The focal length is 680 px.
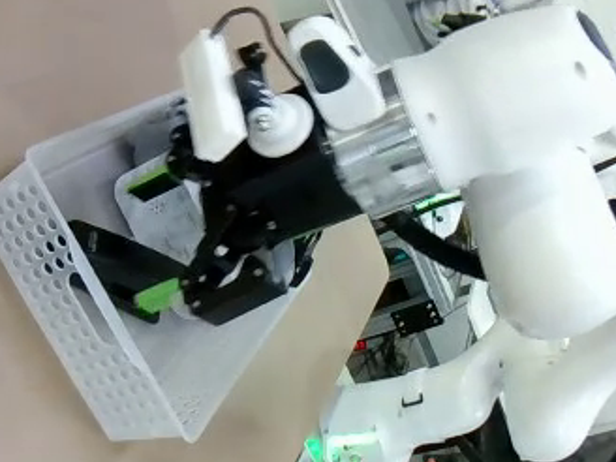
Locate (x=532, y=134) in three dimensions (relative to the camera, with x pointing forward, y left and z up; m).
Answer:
(0.352, -0.121, 0.054)

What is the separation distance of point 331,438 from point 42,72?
2.339 ft

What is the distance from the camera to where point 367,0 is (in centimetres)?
228.6

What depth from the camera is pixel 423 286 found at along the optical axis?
2286 mm

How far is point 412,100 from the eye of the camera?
1.183ft

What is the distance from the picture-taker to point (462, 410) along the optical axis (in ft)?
3.144

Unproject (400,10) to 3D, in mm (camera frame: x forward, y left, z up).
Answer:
(2788, -402, 943)

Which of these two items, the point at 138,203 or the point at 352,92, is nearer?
the point at 352,92

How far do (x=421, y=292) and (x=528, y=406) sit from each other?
1.445m

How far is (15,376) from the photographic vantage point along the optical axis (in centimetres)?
40.0

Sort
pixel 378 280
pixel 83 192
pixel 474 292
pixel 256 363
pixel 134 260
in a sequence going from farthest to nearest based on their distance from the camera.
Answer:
pixel 474 292, pixel 378 280, pixel 256 363, pixel 83 192, pixel 134 260

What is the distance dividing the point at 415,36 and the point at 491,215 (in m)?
2.618

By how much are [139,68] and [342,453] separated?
2.139ft

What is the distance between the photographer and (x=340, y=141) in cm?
37.0

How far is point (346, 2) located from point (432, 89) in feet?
5.864

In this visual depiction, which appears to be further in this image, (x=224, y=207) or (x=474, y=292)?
(x=474, y=292)

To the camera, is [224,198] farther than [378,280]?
No

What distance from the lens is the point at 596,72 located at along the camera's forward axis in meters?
0.335

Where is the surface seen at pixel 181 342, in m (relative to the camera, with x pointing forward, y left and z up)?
(0.563, 0.108, -0.094)

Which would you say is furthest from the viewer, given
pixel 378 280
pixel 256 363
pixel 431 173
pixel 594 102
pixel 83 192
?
pixel 378 280

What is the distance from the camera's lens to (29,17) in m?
0.537

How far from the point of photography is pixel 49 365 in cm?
43.0

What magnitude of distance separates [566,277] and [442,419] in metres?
0.637
